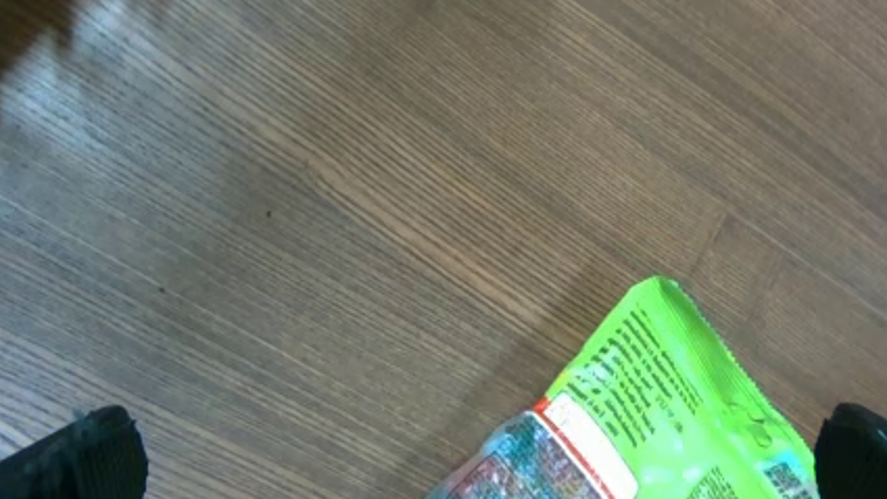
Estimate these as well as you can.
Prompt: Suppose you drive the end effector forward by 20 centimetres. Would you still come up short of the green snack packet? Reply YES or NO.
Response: NO

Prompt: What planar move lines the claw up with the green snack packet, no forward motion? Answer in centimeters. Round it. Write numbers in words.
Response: Six centimetres right, then thirteen centimetres down

